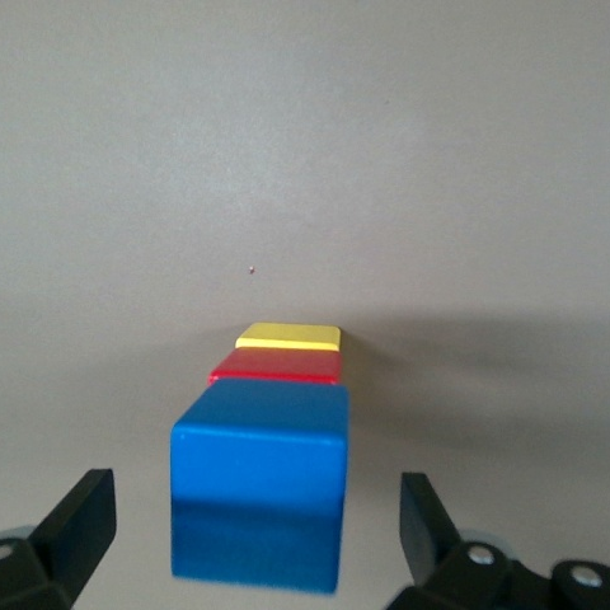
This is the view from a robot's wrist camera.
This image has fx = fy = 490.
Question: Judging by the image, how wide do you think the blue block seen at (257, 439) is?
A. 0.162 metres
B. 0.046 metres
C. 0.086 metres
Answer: B

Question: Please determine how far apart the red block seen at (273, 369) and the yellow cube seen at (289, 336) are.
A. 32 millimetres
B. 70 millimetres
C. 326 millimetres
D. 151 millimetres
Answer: B

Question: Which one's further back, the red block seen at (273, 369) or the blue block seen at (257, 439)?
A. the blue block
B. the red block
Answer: B

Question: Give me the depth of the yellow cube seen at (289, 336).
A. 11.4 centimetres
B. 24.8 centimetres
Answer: B

